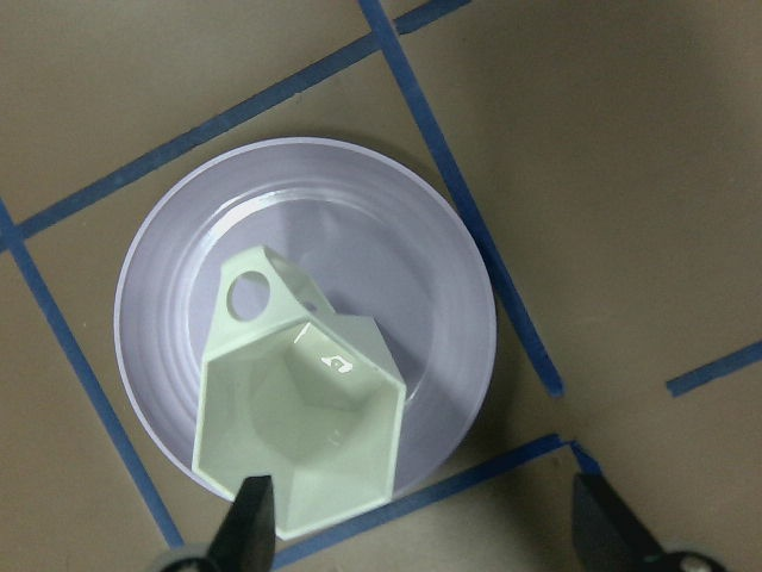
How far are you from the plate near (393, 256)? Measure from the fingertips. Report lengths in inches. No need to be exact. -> 6 inches
